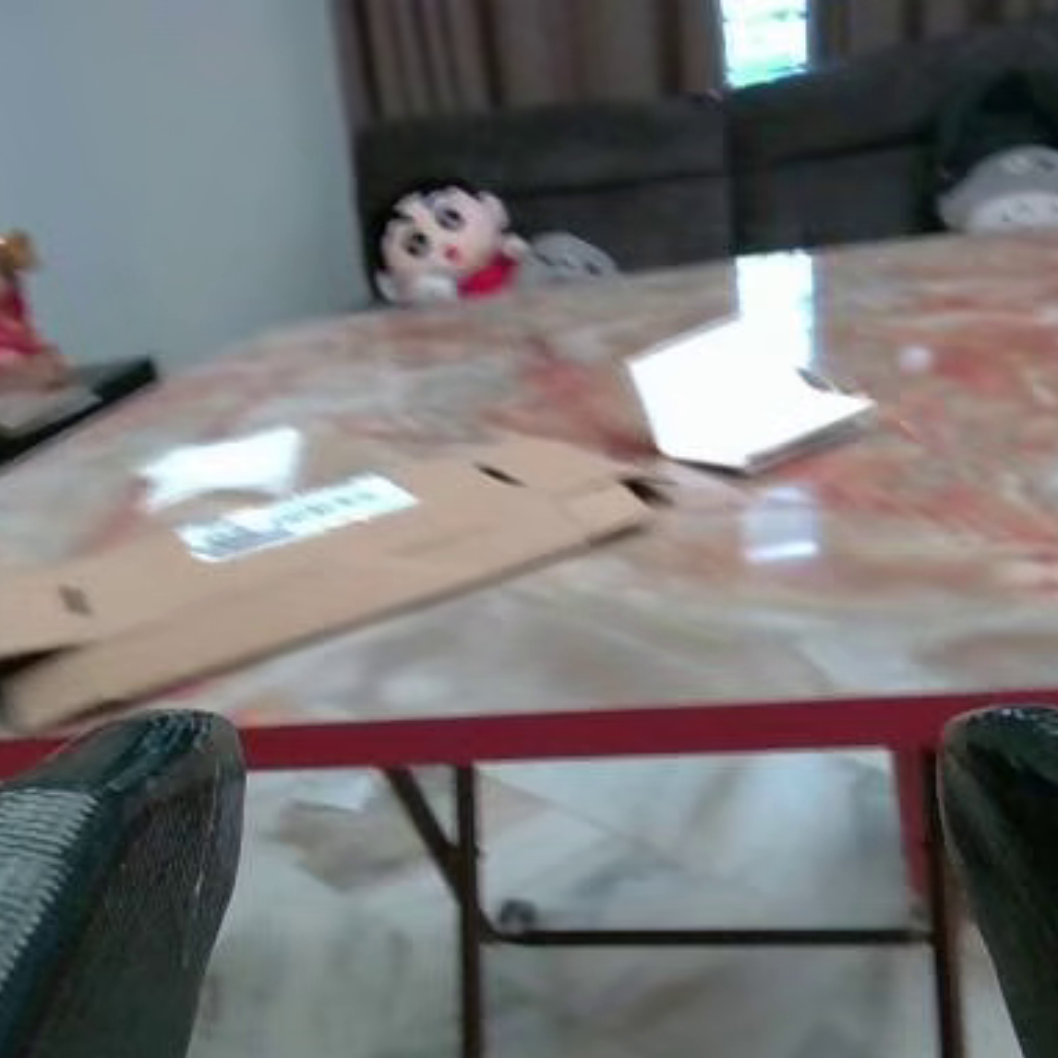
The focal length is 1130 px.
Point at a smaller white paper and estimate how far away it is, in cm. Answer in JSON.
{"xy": [727, 394], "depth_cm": 56.0}
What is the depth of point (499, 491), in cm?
50.8
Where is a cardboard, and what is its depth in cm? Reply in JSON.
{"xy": [203, 596], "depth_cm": 44.7}
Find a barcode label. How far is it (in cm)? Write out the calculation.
Pixel: (355, 499)
Edges: (191, 548), (401, 487)
Span in the image = √((401 − 191)² + (548 − 487)²) = 219 px
Real span ≈ 10.2 cm
Distance from the camera = focal length × real span / span in the image = 1130 × 10.2 / 219 = 52.6 cm
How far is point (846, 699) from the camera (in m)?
0.324
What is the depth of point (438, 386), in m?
0.787
